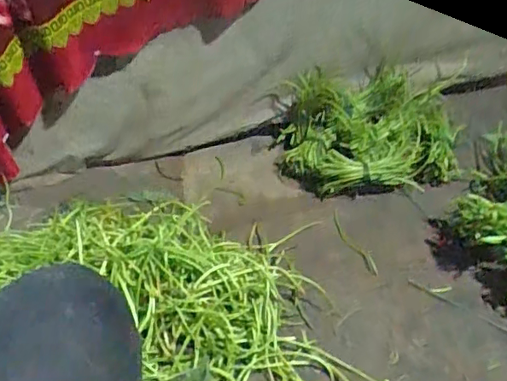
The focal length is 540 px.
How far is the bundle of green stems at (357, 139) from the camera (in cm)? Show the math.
Endpoints: (281, 130), (460, 130)
Actual span ~ 34.6 cm
Span in the image = 460 - 281 = 179 px
Distance = focal length * actual span / span in the image = 540 * 34.6 / 179 = 104.4 cm
